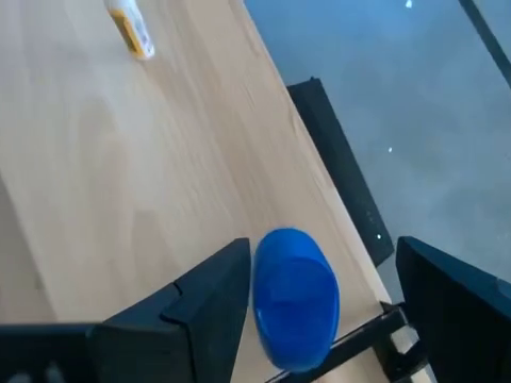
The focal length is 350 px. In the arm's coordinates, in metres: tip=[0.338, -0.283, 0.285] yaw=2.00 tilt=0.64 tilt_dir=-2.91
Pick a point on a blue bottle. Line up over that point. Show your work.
Blue bottle: at (295, 300)
Spot straight below the gripper: (303, 260)
Gap right in the picture ≈ -0.003 m
Gap up in the picture ≈ -0.017 m
Picture right, in the arm's axes = (cos(yaw), sin(yaw)) = (cos(2.00), sin(2.00)) = (-0.416, 0.909)
Picture up, in the arm's axes = (-sin(yaw), cos(yaw)) = (-0.909, -0.416)
Move = gap right × picture right + gap up × picture up = -0.003 × (-0.416, 0.909) + (-0.017) × (-0.909, -0.416) = (0.017, 0.004) m
Goal = tip + move = (0.338, -0.283) + (0.017, 0.004) = (0.355, -0.279) m
Distance to move = √(0.017² + 0.004²) = 0.017 m
Lined up already (within 0.02 m)? 0.017 < 0.02, so yes
